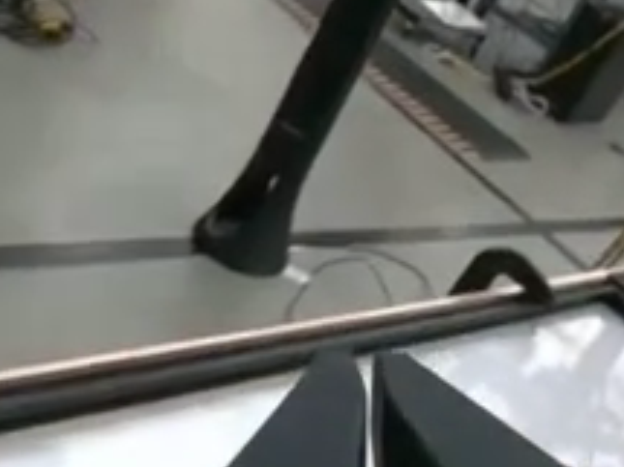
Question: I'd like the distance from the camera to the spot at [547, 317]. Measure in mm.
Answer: It's about 863 millimeters away.

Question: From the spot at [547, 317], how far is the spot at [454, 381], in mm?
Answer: Somewhere around 195 millimeters.

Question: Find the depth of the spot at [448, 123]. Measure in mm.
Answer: 4191 millimeters or so.

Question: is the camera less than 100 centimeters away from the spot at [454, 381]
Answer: yes

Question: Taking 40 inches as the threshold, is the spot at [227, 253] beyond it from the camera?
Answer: yes

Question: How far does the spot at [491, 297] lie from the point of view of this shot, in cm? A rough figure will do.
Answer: Its depth is about 83 centimeters.

